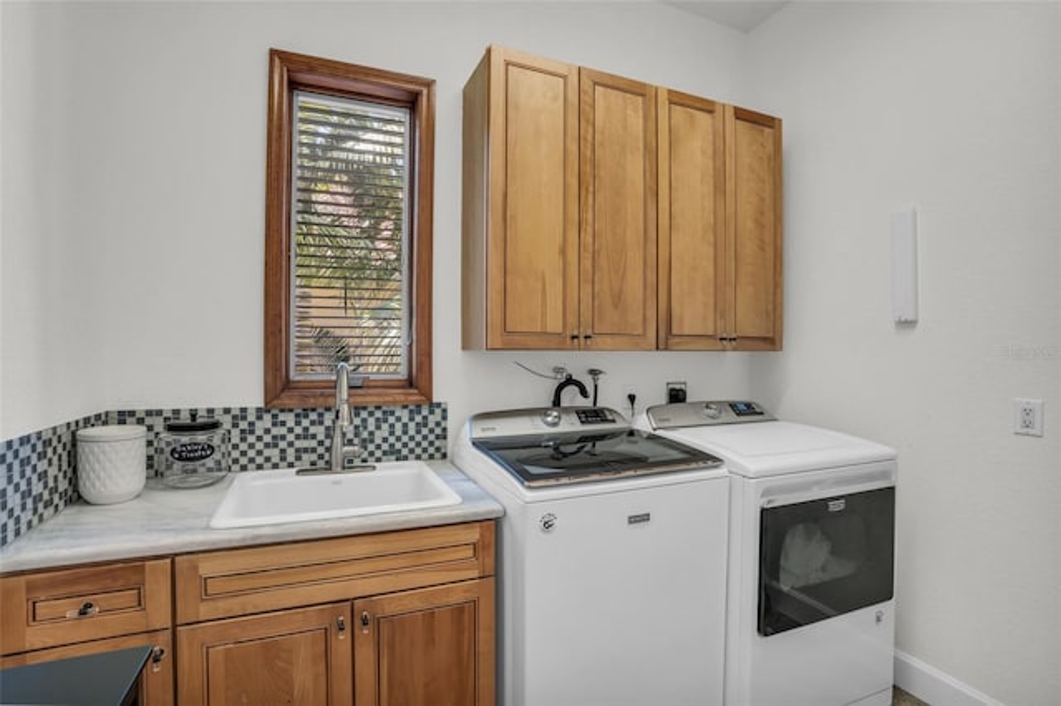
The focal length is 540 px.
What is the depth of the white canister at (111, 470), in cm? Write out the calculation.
Endpoints: (111, 425), (111, 504)
Actual size: about 23.1 cm
Size in pixels = 504 - 425 = 79 px
Depth = focal length * actual size / size in pixels = 540 * 23.1 / 79 = 157.9 cm
